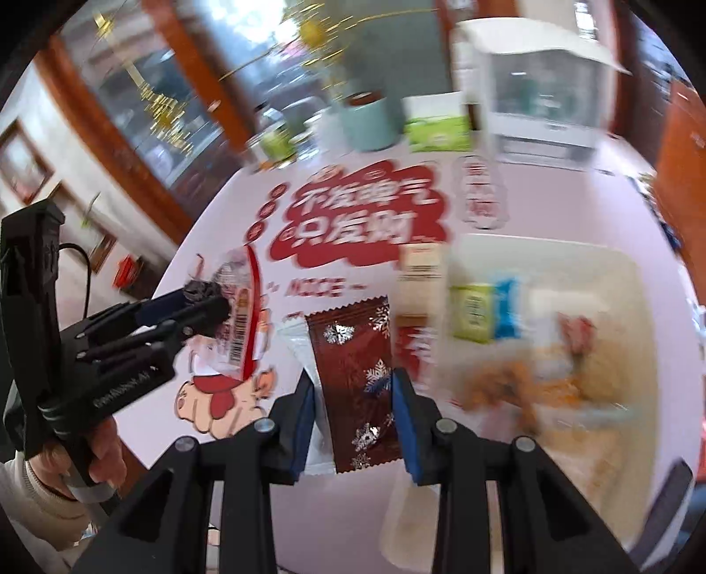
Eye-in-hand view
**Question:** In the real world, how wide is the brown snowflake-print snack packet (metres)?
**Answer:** 0.029

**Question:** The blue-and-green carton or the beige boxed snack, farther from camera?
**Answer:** beige boxed snack

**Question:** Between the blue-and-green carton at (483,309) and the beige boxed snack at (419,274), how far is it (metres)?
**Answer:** 0.095

